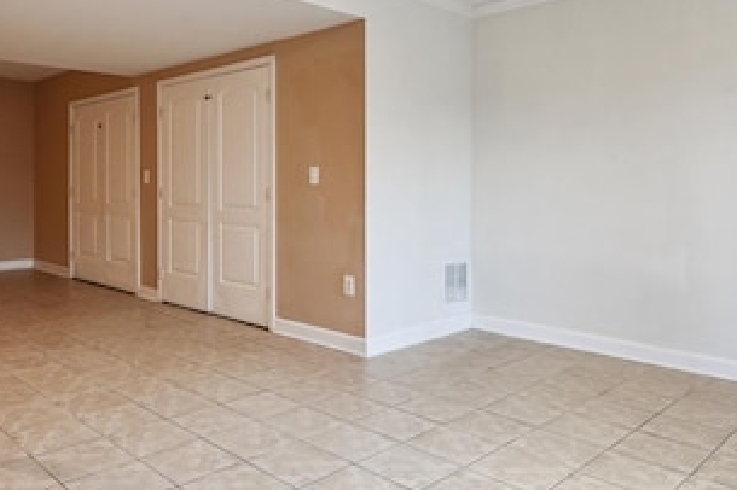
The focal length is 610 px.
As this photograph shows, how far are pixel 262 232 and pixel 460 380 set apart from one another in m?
1.91

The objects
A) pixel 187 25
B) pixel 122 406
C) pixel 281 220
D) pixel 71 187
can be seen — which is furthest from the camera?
pixel 71 187

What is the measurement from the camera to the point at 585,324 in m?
4.61

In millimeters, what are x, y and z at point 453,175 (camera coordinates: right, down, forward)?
(617, -577, 4874)

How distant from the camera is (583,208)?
4534 millimetres

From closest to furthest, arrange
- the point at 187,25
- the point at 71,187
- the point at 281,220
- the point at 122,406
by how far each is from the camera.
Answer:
the point at 122,406 < the point at 187,25 < the point at 281,220 < the point at 71,187

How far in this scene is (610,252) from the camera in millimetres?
4448

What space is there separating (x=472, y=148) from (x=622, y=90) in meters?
1.18

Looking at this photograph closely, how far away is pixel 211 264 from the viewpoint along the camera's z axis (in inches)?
208

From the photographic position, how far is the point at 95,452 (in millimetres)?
2658

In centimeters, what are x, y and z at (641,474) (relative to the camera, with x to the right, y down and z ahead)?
(108, 91, 279)

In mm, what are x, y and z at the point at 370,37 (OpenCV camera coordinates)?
(-10, -1427, 4053)

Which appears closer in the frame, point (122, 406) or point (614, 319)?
point (122, 406)

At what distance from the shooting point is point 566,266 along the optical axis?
4649 millimetres

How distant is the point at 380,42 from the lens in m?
4.12

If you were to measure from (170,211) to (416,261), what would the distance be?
2508 millimetres

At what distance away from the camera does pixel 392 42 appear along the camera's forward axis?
4214 mm

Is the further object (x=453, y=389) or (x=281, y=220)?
(x=281, y=220)

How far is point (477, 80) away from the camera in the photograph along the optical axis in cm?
496

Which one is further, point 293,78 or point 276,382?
point 293,78

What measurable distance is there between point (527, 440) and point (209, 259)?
320 centimetres

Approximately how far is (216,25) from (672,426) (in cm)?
354

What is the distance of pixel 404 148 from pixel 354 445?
223 cm
